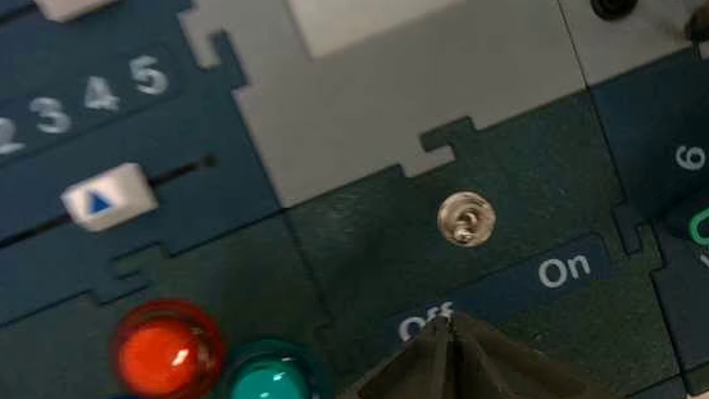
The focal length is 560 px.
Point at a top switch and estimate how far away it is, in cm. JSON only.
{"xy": [464, 216], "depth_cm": 17.0}
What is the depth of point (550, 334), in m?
0.178
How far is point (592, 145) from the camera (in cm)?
17.1
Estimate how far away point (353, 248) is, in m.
0.169
